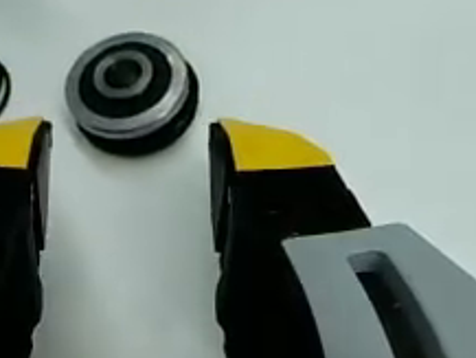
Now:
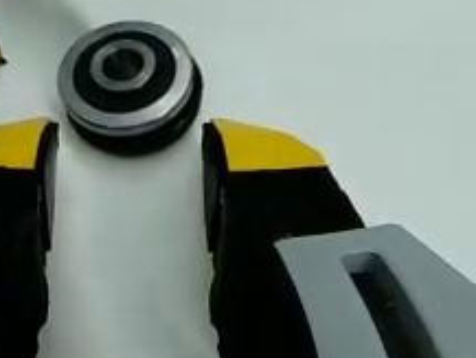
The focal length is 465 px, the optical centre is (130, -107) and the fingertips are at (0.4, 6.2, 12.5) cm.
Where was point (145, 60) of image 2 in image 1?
[143, 68]
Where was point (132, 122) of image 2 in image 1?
[133, 126]
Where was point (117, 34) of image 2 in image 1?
[116, 46]
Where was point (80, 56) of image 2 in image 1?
[84, 68]
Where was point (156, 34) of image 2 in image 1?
[153, 43]
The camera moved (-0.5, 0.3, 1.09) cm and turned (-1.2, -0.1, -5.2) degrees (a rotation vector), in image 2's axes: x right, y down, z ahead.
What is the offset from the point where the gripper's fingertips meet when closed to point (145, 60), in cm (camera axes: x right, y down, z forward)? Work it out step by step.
Match in image 1: (143, 68)
Lens distortion: too large to triangulate
Estimated depth: about 13.3 cm
Right of the camera: about 0.5 cm
Down from the camera: about 5.0 cm
From the fingertips = (right, down, depth) - fingertips = (0.5, 5.0, 13.3) - (0.4, 6.2, 12.5) = (0.1, -1.2, 0.8) cm
Between the fingers? maybe
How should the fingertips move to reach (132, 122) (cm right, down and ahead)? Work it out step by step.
Match in image 1: (133, 126)
Lens distortion: noticeable, but triangulation still works here
Without the rotation = (133, 126) rotated by (1.2, 0.1, 5.2) degrees = (113, 113)
Shift in x = 113 - 132 = -19 px
Pixels from centre = 113 - 130 = -17 px
Depth = (focal length * move right - pixels from centre * move ahead) / shift = (465 * (-0.5) - (-17) * 1.09) / (-19) = (-232.5 - (-18.53)) / (-19) = -213.97 / (-19) = 11.3 cm
Right of the camera: about 0.1 cm
Down from the camera: about 6.1 cm
From the fingertips = (right, down, depth) - fingertips = (0.1, 6.1, 11.3) - (0.4, 6.2, 12.5) = (-0.3, -0.1, -1.2) cm
Between the fingers? yes
